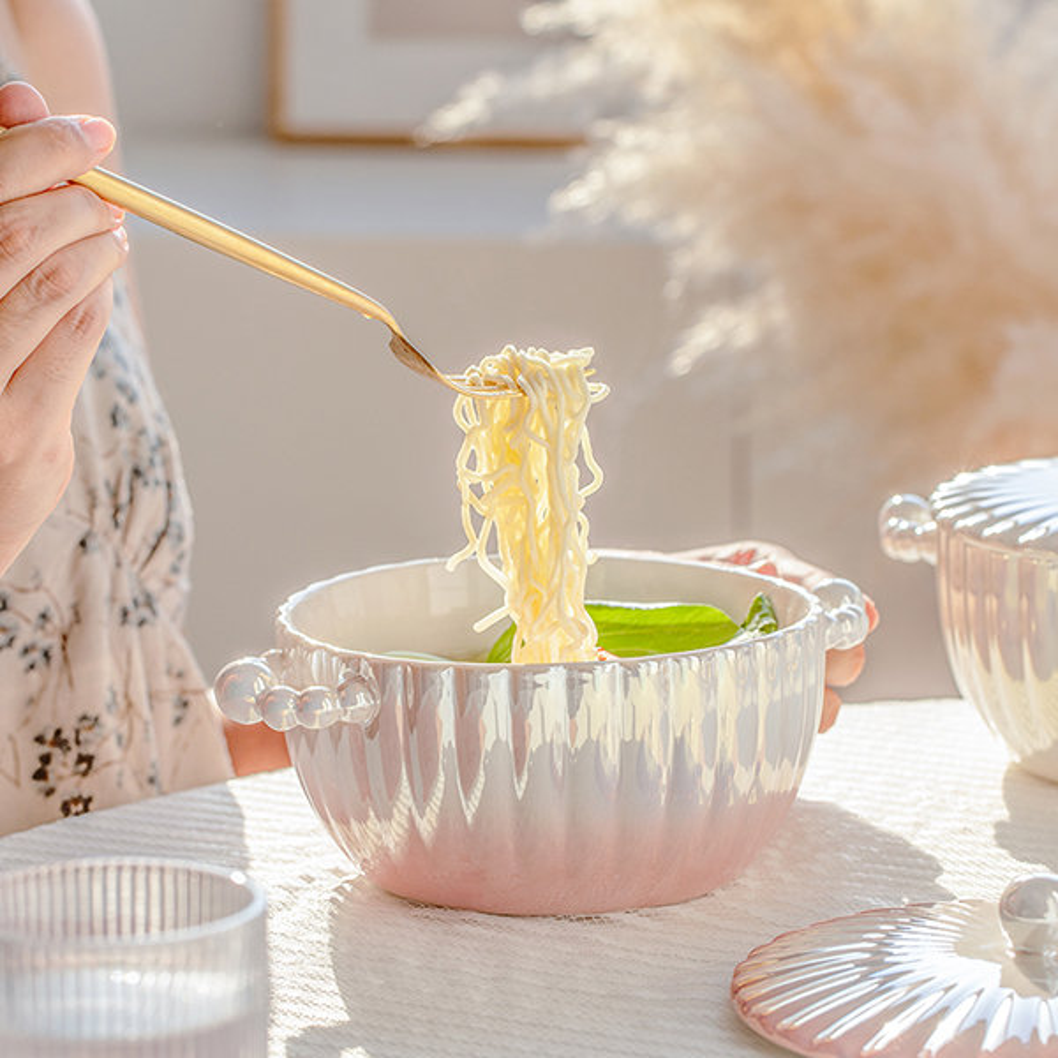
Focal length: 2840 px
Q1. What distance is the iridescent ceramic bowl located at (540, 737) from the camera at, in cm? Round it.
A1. Around 82 centimetres

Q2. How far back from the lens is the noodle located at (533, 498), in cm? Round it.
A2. Around 96 centimetres

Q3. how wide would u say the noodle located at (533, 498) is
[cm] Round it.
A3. Around 5 centimetres

